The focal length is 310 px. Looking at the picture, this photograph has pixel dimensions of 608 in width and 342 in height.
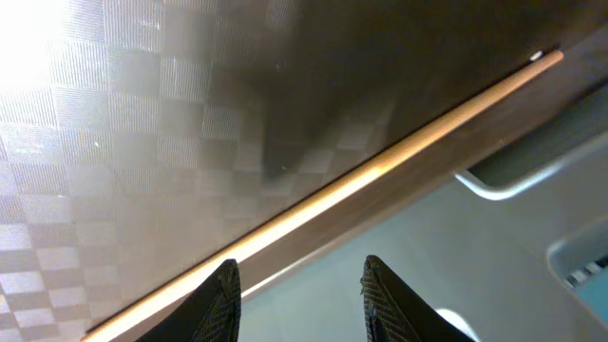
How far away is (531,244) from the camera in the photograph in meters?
0.11

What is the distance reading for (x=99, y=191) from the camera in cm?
10.0

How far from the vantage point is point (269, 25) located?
0.09 m

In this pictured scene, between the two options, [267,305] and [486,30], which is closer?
[486,30]

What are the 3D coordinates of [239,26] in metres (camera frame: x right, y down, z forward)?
(-0.017, -0.039, 0.083)

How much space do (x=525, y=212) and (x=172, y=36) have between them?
0.434 ft

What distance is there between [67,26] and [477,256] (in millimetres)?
143

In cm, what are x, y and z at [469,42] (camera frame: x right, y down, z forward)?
(6.0, -4.5, 10.9)

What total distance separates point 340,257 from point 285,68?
0.275ft

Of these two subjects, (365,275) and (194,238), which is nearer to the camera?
(365,275)

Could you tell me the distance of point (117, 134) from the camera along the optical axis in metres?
0.09

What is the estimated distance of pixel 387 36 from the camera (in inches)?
3.86

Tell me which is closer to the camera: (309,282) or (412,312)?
(412,312)

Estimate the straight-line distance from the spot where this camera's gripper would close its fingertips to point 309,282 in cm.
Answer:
4.3

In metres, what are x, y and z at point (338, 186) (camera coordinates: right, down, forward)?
(0.016, 0.007, 0.131)

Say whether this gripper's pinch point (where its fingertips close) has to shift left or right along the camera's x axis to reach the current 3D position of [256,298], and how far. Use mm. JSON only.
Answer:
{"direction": "left", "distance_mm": 20}

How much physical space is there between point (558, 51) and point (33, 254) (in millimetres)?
213

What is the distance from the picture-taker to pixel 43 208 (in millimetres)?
98

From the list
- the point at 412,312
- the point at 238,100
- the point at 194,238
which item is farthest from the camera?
the point at 194,238

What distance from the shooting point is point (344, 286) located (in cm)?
12.8

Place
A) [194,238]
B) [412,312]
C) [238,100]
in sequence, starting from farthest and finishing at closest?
[194,238]
[238,100]
[412,312]

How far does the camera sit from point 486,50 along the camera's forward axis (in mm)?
113

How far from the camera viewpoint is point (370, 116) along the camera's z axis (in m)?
0.12

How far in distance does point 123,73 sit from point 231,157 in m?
0.04

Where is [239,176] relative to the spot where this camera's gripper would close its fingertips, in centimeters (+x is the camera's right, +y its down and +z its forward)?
(-2.2, -3.2, 1.9)

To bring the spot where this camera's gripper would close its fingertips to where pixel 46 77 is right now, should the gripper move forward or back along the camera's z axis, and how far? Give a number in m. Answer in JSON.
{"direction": "back", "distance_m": 0.018}
